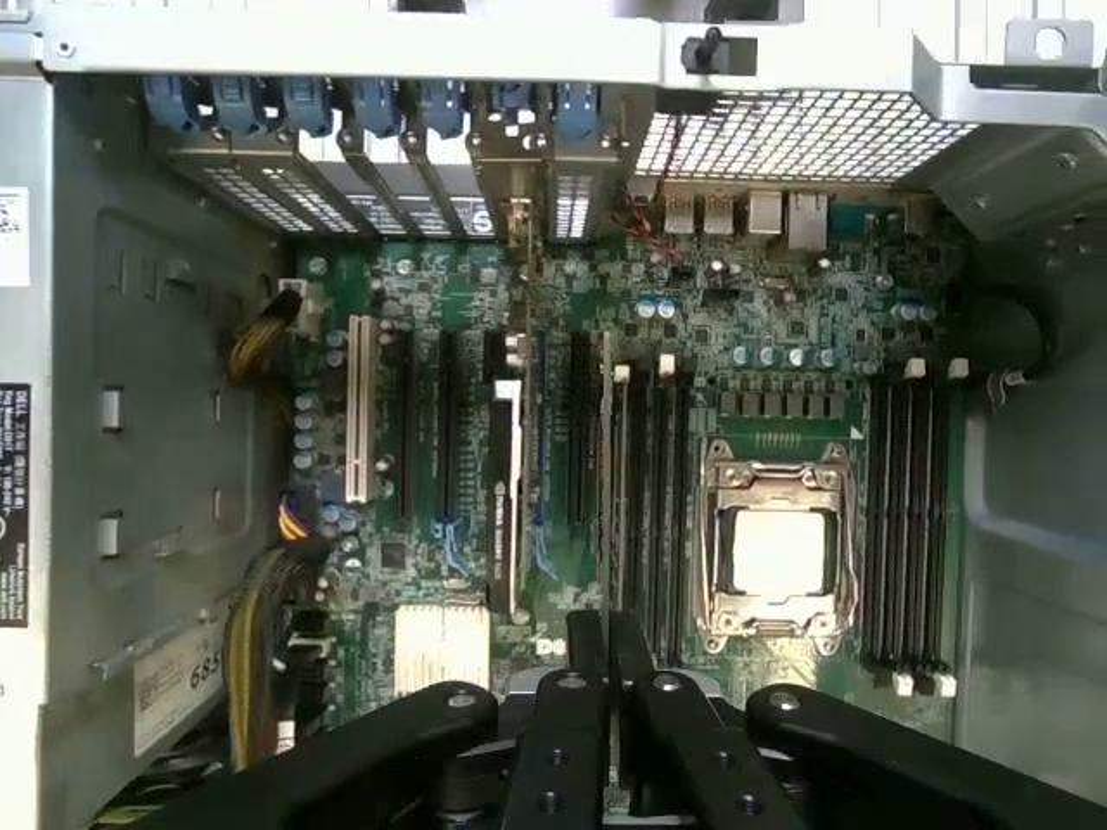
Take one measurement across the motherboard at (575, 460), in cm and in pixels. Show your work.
Physical size ≈ 31.6 cm
Edges: (293, 455), (958, 469)
Size in pixels = √((958 - 293)² + (469 - 455)²) = 665 px
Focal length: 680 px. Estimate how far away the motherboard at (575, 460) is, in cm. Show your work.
Depth = focal length × physical size / size in pixels = 680 × 31.6 / 665 = 32.3 cm
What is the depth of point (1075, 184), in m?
0.213
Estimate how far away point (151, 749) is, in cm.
22.8
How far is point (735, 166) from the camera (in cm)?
27.2
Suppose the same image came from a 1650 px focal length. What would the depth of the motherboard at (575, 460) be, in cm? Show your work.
Depth = focal length × physical size / size in pixels = 1650 × 31.6 / 665 = 78.4 cm
